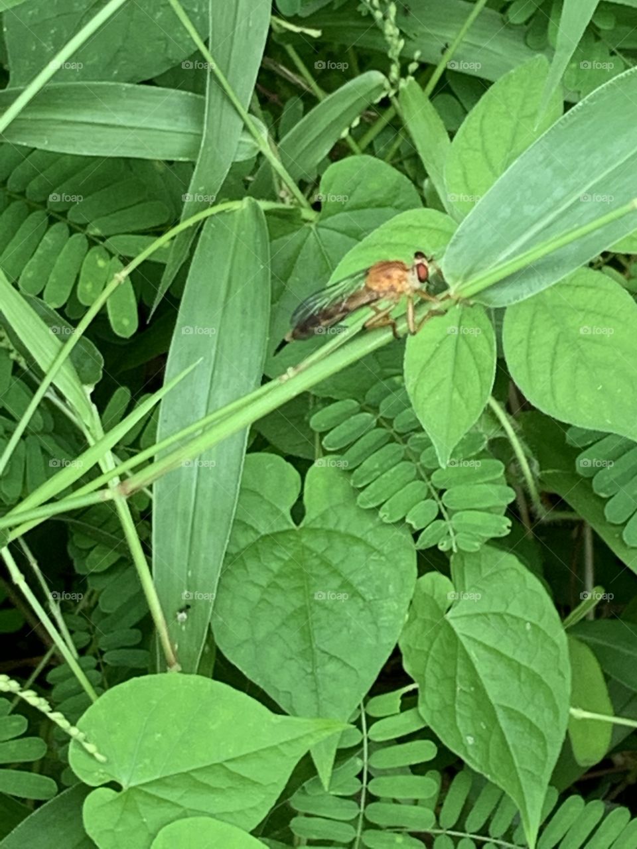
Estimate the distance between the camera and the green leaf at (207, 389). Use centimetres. about 19.8 centimeters
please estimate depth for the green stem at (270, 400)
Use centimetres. about 17.3 centimeters
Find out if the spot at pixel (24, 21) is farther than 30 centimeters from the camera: no
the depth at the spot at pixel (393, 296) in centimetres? about 17.3 centimeters
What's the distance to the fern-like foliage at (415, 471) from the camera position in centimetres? about 19.8 centimeters
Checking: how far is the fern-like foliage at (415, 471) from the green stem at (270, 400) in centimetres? about 3.3 centimeters
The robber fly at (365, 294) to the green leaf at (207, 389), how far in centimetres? about 3.3 centimeters
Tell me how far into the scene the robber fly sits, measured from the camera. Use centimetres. about 17.4 centimeters
